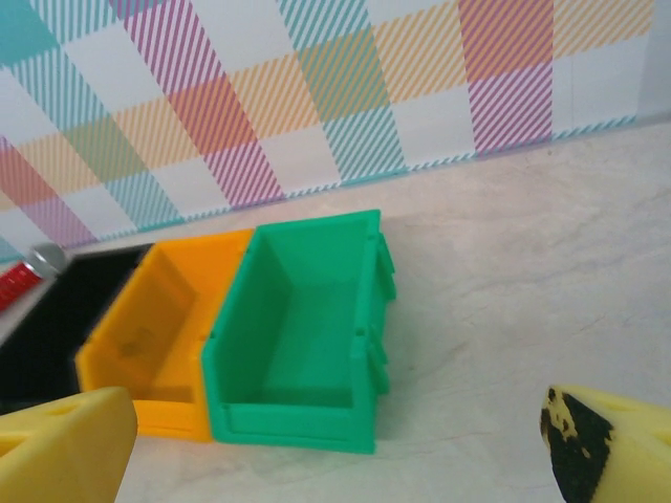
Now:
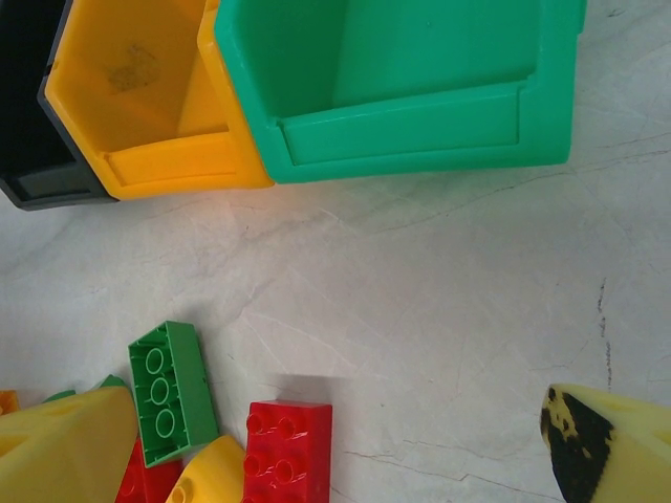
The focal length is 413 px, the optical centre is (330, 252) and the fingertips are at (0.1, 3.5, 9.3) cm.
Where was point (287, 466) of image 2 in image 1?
out of view
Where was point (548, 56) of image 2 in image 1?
[357, 402]
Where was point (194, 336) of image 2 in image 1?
out of view
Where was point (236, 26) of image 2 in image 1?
[213, 354]
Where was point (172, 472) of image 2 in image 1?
out of view
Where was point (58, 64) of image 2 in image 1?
[92, 340]
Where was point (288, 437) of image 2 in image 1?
out of view
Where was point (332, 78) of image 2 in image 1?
[265, 372]
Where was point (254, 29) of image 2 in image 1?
[222, 353]
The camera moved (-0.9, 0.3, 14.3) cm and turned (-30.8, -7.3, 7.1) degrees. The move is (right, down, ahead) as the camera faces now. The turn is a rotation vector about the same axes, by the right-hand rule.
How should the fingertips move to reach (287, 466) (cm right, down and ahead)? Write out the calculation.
Match in image 1: out of view, so can't triangulate
Depth ≈ 16.3 cm
Right of the camera = (x − centre x) × depth / focal length = (287 − 330) × 16.3 / 413 = -1.7 cm
Down from the camera = (y − centre y) × depth / focal length = (466 − 252) × 16.3 / 413 = 8.4 cm
Offset = (right, down, depth) − fingertips = (-1.7, 8.4, 16.3) − (0.1, 3.5, 9.3) = (-1.8, 4.9, 7.0) cm
Is that point where the fingertips would close? no
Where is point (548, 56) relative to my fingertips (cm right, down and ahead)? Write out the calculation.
Match in image 1: (357, 402)
Lens distortion: small
Corrected for the turn = (357, 402) rotated by (30.8, 7.3, -7.1) degrees = (414, 166)
Shift in x = 414 − 548 = -134 px
Pixels from centre = 414 − 330 = 84 px
Depth = (focal length × move right − pixels from centre × move ahead) / shift = (413 × (-0.9) − 84 × 14.3) / (-134) = (-371.7 − 1201.2) / (-134) = -1572.9 / (-134) = 11.7 cm
Right of the camera = (x − centre x) × depth / focal length = (548 − 330) × 11.7 / 413 = 6.2 cm
Down from the camera = (y − centre y) × depth / focal length = (56 − 252) × 11.7 / 413 = -5.6 cm
Offset = (right, down, depth) − fingertips = (6.2, -5.6, 11.7) − (0.1, 3.5, 9.3) = (6.1, -9.1, 2.4) cm
Is that point where the fingertips would close? no
